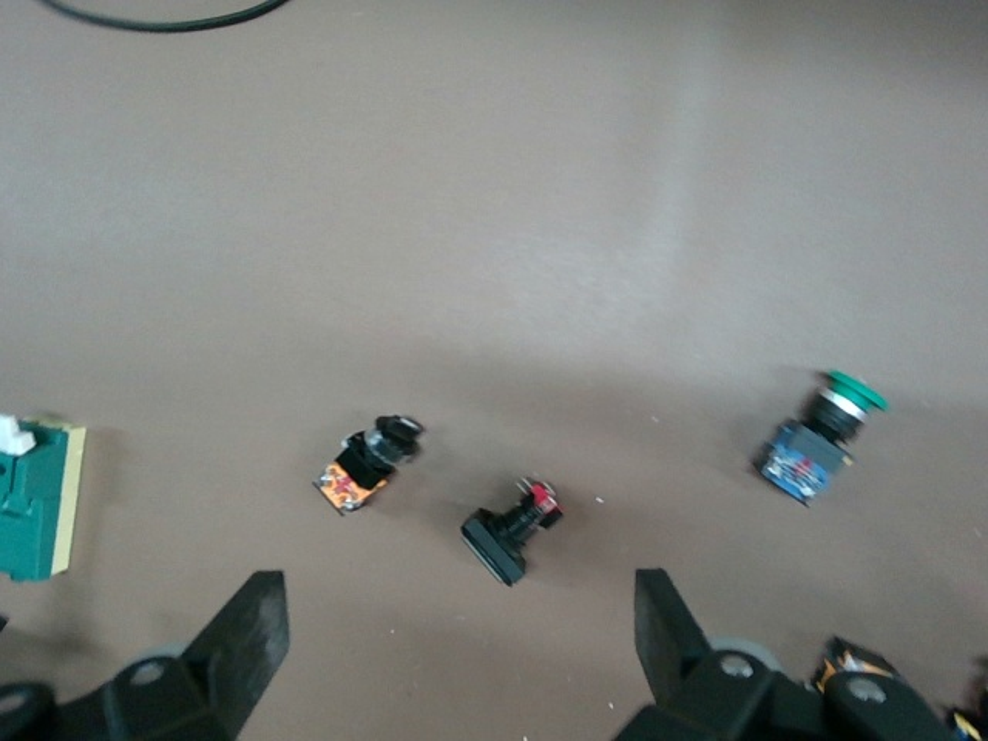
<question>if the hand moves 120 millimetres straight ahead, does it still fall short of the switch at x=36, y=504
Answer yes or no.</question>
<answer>yes</answer>
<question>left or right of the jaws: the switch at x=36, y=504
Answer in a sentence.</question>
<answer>Compared with the jaws, the switch at x=36, y=504 is off to the left.</answer>
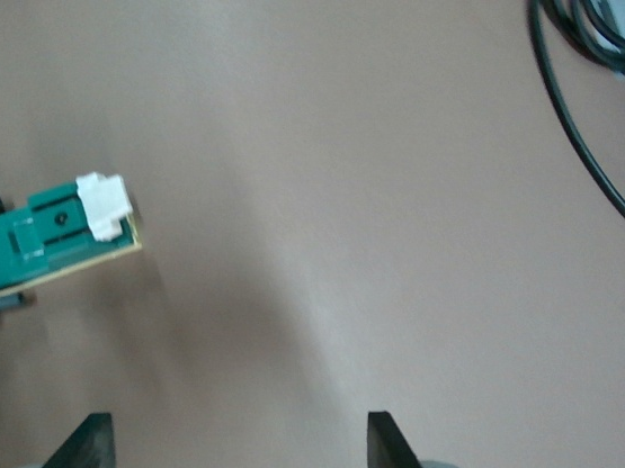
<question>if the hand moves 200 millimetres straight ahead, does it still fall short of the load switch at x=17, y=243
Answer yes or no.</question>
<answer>no</answer>
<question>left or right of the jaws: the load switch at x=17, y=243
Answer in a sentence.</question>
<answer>Compared with the jaws, the load switch at x=17, y=243 is off to the left.</answer>
